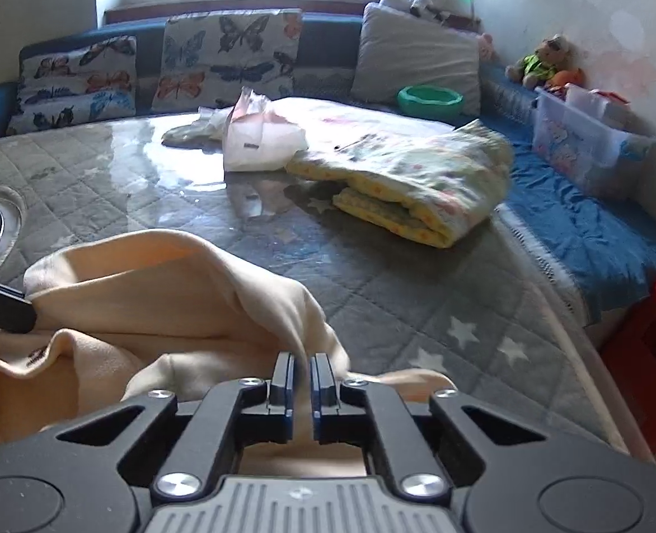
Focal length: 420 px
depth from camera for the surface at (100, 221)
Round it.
Approximately 0.34 m

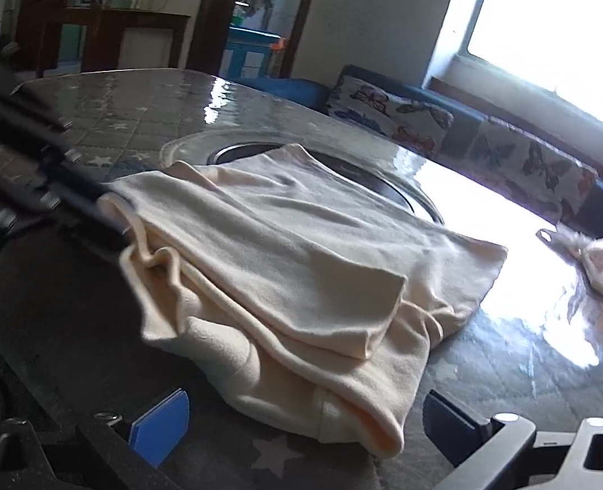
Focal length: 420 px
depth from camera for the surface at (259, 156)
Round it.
Approximately 0.47 m

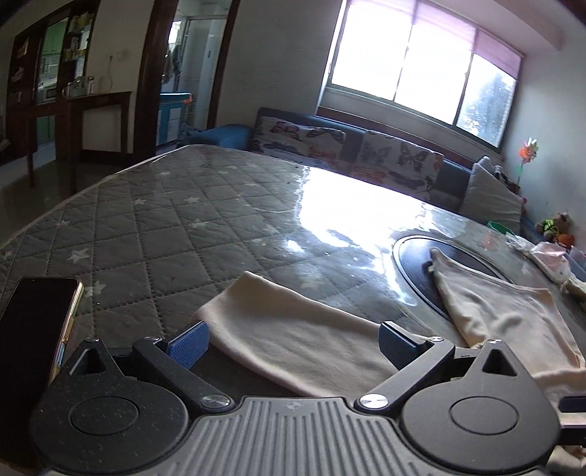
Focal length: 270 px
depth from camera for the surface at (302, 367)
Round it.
Approximately 0.18 m

